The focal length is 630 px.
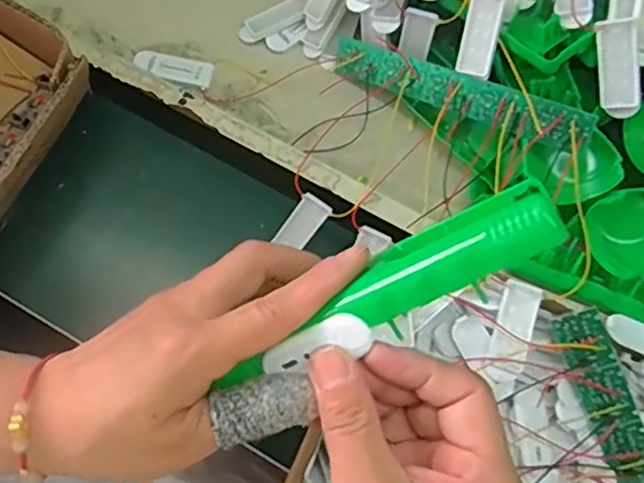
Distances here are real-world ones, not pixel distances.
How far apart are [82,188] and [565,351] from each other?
0.33 m

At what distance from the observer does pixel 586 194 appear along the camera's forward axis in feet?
1.26

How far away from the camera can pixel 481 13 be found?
1.236 feet

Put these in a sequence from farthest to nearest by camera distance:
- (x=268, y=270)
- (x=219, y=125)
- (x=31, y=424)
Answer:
(x=219, y=125) > (x=268, y=270) > (x=31, y=424)

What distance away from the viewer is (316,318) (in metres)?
0.25

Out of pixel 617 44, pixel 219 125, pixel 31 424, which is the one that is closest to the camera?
pixel 31 424

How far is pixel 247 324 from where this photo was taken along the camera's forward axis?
0.789 feet

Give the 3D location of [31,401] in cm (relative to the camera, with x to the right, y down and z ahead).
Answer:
(-11.3, 6.2, 23.6)

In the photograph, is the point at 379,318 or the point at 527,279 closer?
the point at 379,318

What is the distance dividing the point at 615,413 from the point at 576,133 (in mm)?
158

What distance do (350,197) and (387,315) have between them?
0.18 meters

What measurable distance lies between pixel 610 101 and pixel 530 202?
19.7cm

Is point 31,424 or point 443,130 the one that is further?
point 443,130

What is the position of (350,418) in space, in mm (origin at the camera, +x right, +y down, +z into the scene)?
(9, 63, 235)

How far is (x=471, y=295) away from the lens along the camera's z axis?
1.291 feet

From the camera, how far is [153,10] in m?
0.45

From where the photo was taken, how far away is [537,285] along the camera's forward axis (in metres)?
0.39

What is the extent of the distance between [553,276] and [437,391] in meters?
0.18

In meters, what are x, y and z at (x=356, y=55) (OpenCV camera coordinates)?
(0.022, -0.127, 0.429)

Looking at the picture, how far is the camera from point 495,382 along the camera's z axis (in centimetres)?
38.7

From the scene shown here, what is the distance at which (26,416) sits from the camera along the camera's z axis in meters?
0.23

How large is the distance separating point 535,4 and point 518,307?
0.587ft

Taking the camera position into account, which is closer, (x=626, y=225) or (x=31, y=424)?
(x=31, y=424)
